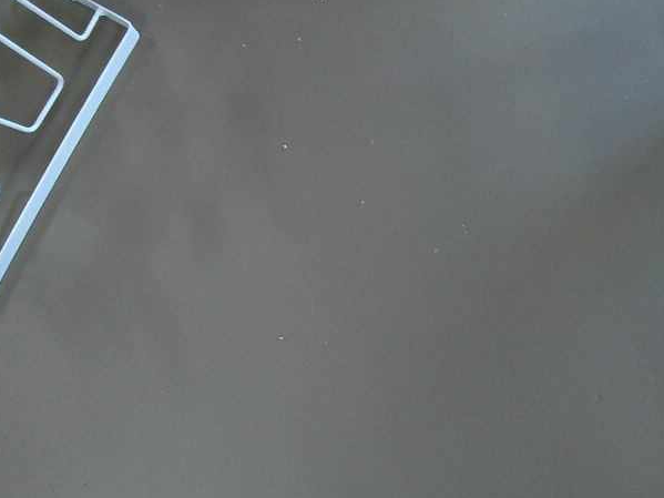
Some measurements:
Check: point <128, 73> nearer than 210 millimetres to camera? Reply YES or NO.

NO.

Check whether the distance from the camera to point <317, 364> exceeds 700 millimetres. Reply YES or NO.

NO.

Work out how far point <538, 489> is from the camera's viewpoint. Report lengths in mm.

355 millimetres.

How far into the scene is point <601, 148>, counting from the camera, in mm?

372 millimetres.

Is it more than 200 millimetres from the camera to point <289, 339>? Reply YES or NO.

YES.

